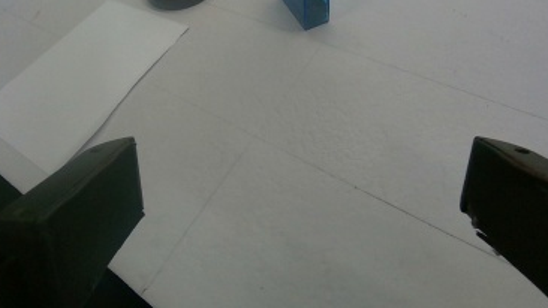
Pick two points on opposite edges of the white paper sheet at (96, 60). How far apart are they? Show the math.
True size ≈ 14.9 cm
Opposite edges: (12, 145), (145, 12)
Size in pixels = √((145 - 12)² + (145 - 12)²) = 188 px
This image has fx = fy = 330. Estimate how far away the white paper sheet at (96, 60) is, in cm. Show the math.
Distance from the camera = focal length · true size / size in pixels = 330 · 14.9 / 188 = 26.2 cm
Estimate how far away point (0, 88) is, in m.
0.264
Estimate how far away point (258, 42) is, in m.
0.252
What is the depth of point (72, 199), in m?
0.062
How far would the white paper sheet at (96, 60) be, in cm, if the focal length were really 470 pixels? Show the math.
Distance from the camera = focal length · true size / size in pixels = 470 · 14.9 / 188 = 37.2 cm
